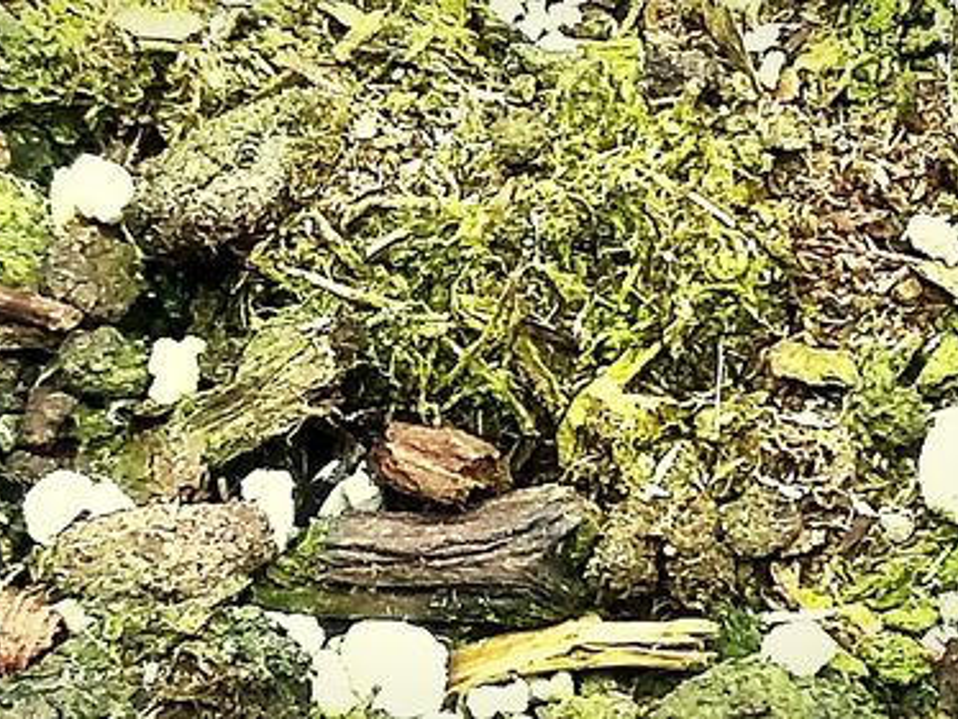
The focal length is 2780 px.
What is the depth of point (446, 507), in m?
0.097
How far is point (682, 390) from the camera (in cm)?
10.0
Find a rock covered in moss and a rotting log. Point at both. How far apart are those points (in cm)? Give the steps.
Rock covered in moss: pixel (162, 553), depth ~ 9.5 cm
Rotting log: pixel (444, 564), depth ~ 9.5 cm
Difference across the image ~ 1.0 cm
Depth difference = 9.5 - 9.5 = 0.0 cm
Straight-line distance = sqrt(difference across the image**2 + depth difference**2) = sqrt(1.0**2 + 0.0**2) = 1.0 cm
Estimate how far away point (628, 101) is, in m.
0.104
